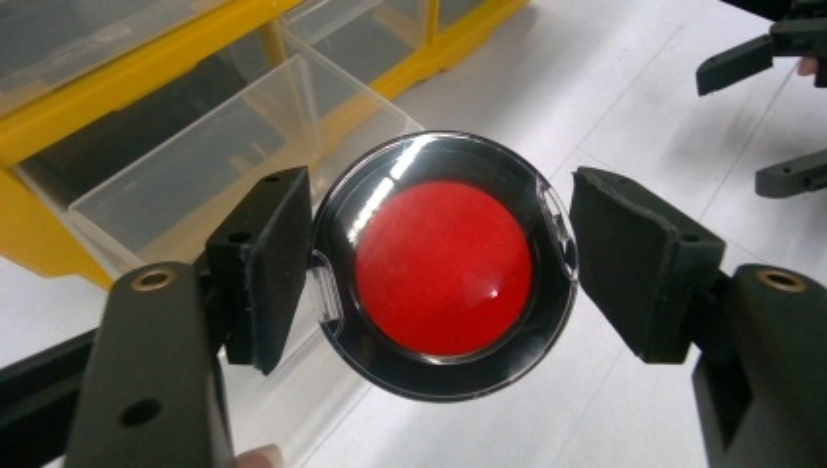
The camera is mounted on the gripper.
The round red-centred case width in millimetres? The round red-centred case: about 54 millimeters.
